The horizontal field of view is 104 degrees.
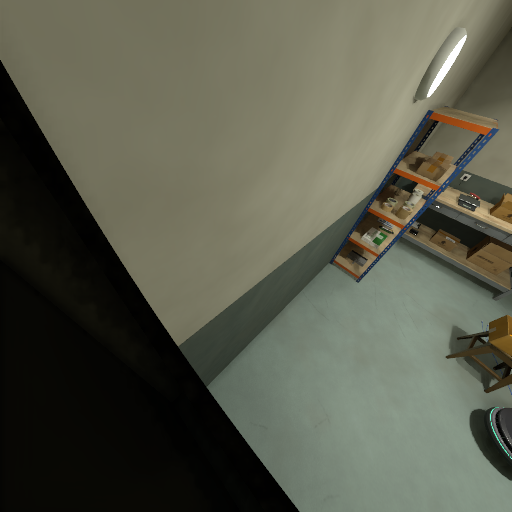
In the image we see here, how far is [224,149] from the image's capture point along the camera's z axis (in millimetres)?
364

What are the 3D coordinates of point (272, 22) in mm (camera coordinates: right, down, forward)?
(24, -345, 293)

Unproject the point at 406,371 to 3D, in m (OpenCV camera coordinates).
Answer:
(1.477, 1.134, 1.946)

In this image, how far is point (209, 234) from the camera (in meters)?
0.479

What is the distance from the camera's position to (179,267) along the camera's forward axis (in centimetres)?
47.1

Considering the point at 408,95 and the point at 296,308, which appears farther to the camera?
the point at 296,308

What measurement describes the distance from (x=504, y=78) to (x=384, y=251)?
2505 mm

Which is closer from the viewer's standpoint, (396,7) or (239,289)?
(396,7)

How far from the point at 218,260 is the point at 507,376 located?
112.27 inches

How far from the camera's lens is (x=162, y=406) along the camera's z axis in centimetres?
93.2

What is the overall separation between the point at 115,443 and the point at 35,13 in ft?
1.547

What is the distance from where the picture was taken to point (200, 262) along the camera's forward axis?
52.1 centimetres

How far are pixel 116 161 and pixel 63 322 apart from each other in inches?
13.83

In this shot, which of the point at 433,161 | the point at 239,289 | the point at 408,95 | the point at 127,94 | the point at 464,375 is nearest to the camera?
the point at 127,94

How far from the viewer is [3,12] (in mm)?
147

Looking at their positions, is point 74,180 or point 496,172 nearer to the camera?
point 74,180

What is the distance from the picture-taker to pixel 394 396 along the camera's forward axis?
1780 mm

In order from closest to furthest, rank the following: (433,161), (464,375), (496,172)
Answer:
(433,161) → (464,375) → (496,172)

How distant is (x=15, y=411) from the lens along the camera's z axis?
0.158m

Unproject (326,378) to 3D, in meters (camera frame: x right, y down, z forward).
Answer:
(0.638, 1.109, 1.795)

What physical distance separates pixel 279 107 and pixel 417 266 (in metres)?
3.630

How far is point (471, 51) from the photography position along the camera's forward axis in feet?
4.603

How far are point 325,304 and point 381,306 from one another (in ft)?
2.404
